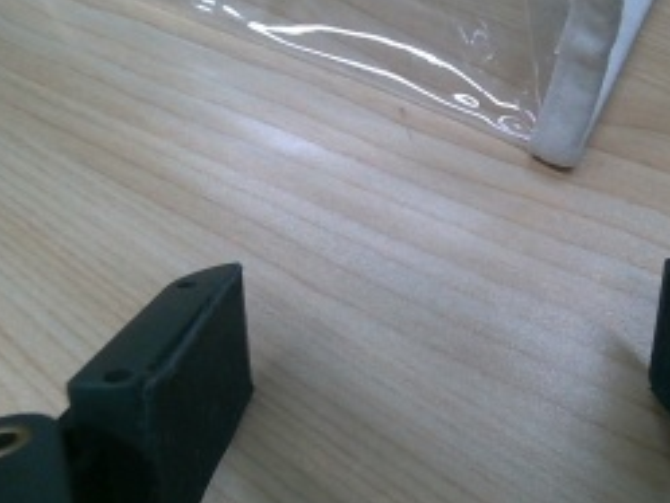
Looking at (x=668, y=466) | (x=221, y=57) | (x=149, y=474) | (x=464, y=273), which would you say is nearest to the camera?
(x=149, y=474)

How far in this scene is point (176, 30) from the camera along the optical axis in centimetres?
15.7

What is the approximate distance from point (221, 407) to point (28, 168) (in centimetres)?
8.7

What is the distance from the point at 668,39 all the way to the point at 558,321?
89mm

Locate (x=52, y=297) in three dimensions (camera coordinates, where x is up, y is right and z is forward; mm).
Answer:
(-9, -56, 123)

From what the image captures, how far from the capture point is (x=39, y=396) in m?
0.114

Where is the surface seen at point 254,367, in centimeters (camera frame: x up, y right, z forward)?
(-2.2, -1.5, 11.3)

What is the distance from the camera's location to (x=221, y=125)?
141 mm

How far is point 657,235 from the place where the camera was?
117 mm

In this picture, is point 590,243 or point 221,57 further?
point 221,57

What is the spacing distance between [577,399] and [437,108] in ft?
0.242

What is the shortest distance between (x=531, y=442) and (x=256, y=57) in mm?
111

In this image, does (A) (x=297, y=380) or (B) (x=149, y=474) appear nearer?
(B) (x=149, y=474)

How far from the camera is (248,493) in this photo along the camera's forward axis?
4.01 inches

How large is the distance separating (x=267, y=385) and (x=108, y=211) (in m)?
0.053

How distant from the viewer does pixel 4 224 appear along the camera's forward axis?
0.133 m

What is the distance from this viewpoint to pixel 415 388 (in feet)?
0.353

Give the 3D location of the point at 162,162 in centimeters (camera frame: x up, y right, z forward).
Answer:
(2.0, -3.8, 13.7)

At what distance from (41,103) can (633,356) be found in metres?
0.145

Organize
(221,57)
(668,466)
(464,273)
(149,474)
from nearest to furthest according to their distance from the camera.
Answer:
(149,474), (668,466), (464,273), (221,57)

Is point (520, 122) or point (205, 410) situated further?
point (520, 122)

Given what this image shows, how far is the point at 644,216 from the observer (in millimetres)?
120

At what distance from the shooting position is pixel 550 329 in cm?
11.0
